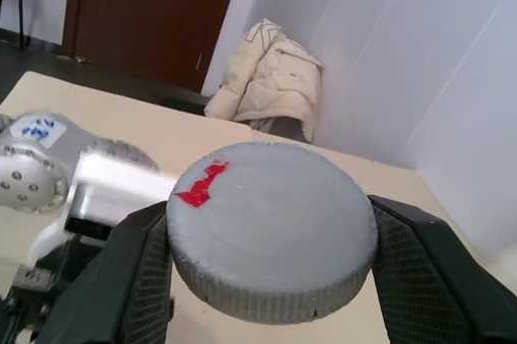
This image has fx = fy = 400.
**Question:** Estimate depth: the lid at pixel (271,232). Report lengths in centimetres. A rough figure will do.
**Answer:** 9 cm.

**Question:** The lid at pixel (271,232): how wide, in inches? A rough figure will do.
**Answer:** 2 in.

